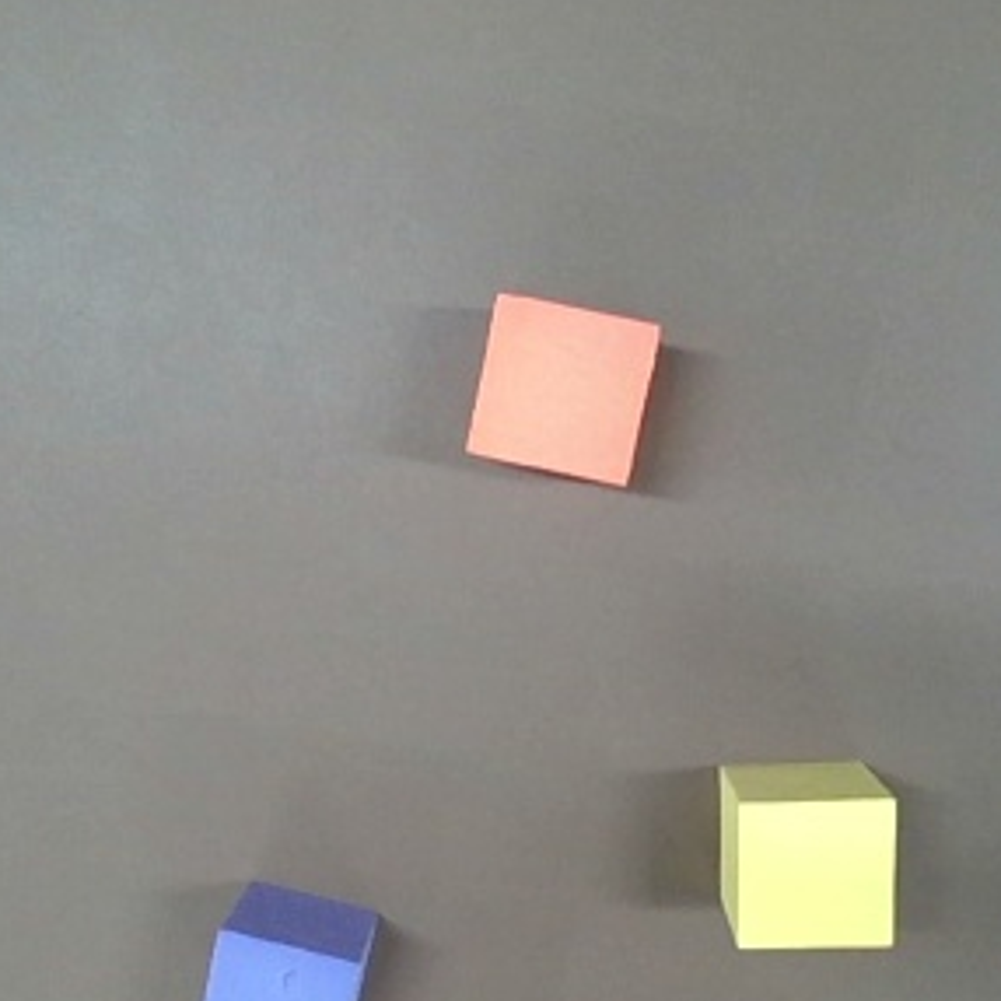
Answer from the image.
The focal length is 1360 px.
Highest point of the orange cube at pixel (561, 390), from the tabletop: 58 millimeters
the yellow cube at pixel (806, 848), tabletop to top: 63 millimeters
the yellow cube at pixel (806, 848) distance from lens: 526 millimeters
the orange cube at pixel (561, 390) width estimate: 61 millimeters
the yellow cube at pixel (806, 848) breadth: 65 millimeters
